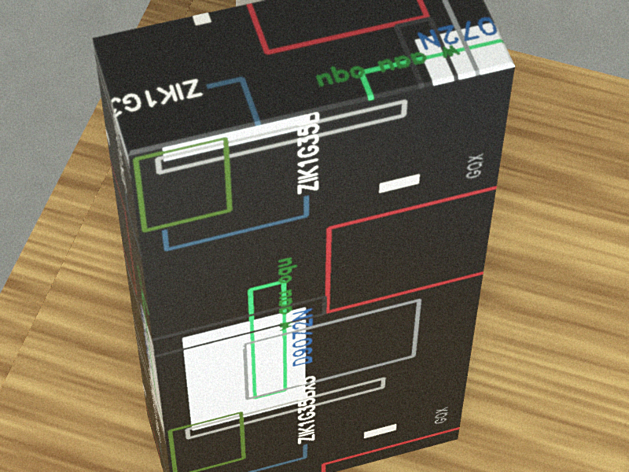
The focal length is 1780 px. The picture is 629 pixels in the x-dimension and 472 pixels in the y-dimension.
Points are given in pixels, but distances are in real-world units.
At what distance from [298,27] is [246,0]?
0.105 metres

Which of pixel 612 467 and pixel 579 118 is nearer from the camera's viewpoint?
pixel 612 467

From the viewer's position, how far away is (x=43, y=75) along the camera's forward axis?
7.498 feet

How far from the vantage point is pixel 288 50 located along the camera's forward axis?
431mm

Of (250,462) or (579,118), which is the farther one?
(579,118)

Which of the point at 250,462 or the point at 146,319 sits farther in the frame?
the point at 250,462

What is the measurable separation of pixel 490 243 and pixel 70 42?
5.731 ft

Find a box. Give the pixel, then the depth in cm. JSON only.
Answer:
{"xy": [305, 223], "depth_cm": 45.8}

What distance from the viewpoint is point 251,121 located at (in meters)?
0.419

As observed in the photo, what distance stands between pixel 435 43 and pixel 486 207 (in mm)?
61

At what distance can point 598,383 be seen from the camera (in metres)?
0.600

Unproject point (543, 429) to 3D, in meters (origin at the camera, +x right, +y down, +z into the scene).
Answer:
(0.076, 0.064, 0.589)

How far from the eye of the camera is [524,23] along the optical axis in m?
2.342

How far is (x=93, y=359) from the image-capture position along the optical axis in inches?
23.77

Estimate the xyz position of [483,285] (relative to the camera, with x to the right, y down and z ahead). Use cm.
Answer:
(5.9, 1.7, 62.2)

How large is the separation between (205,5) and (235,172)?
0.903ft

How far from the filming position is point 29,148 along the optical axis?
2.219 meters

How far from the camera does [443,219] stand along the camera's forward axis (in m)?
0.476
